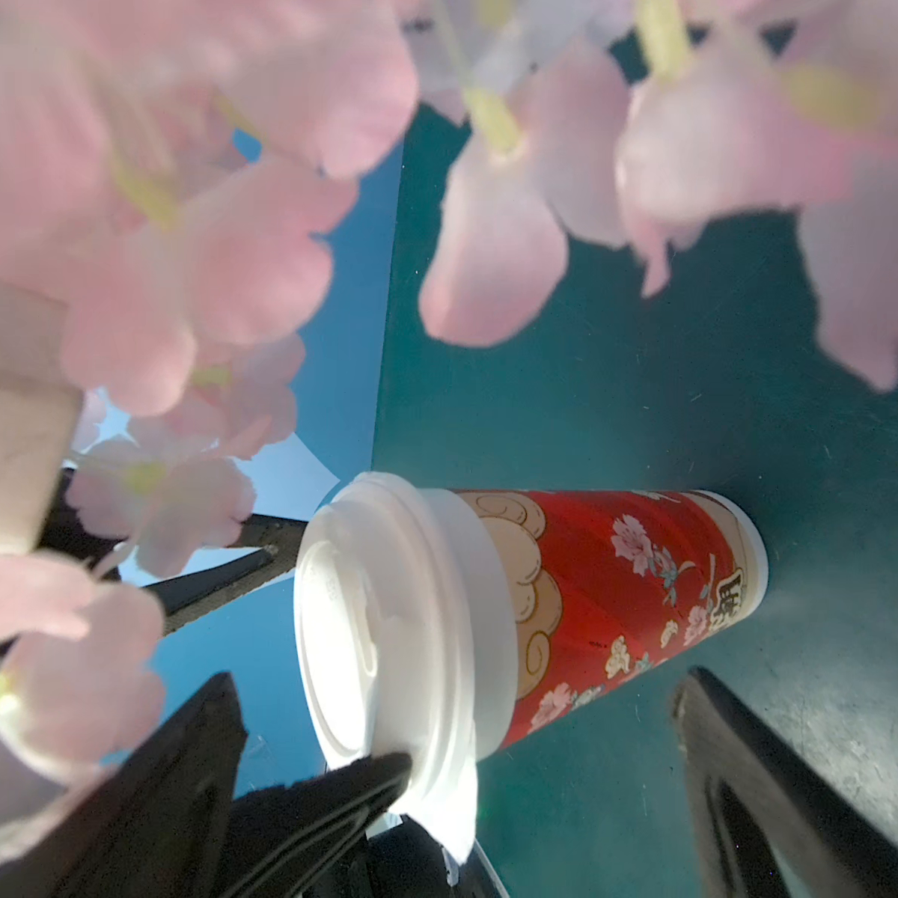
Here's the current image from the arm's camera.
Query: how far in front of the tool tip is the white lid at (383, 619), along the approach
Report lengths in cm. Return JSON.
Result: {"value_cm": 3}
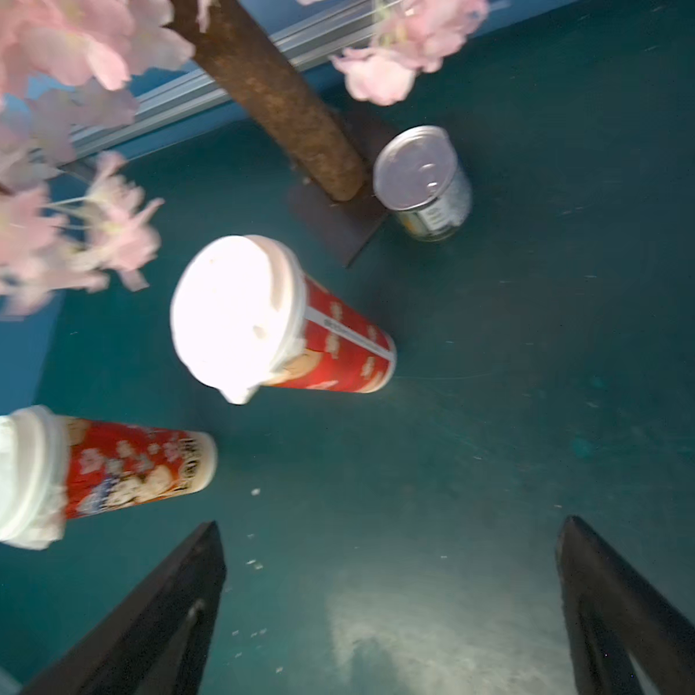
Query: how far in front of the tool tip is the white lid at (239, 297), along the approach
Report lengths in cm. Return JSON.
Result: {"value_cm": 16}
